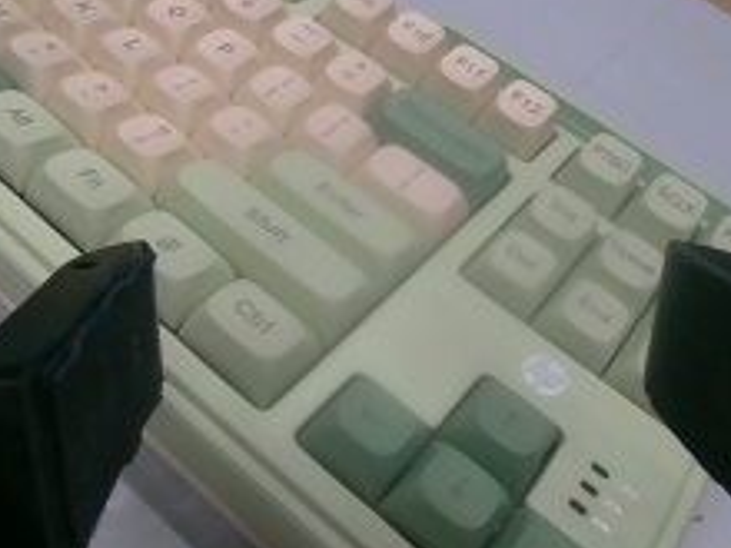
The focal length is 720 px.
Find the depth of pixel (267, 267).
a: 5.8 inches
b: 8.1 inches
a: 5.8 inches
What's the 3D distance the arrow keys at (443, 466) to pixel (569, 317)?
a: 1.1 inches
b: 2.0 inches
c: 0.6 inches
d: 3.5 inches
b: 2.0 inches
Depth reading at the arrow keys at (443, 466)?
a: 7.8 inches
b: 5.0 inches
b: 5.0 inches
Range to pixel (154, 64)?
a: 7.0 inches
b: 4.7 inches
a: 7.0 inches
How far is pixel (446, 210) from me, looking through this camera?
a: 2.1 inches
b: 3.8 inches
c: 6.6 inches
c: 6.6 inches
